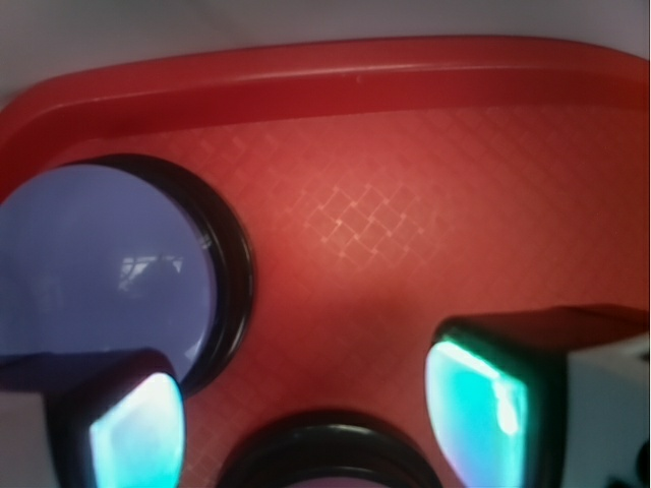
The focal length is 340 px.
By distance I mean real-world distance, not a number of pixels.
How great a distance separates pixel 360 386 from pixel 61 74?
0.15m

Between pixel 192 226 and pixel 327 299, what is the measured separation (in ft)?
0.19

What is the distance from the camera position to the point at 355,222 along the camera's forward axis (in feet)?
0.41

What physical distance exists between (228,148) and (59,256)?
0.212 ft

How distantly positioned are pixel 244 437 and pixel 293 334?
4.3 centimetres

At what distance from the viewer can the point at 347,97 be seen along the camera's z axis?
0.378ft

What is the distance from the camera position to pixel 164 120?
0.12 meters

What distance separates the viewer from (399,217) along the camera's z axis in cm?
12.4

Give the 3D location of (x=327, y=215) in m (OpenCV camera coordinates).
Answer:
(0.007, -0.012, 0.123)

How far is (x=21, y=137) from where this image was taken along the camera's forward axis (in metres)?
0.11

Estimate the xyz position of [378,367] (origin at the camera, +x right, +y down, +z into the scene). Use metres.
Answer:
(0.026, 0.044, 0.125)

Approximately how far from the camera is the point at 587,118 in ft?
0.41

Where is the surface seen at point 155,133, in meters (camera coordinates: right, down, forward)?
(-0.057, -0.042, 0.121)

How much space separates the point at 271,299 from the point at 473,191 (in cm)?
8.6

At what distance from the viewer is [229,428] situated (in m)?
0.12

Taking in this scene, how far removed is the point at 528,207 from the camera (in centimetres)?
12.6

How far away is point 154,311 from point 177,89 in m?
0.07

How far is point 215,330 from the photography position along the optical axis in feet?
0.31
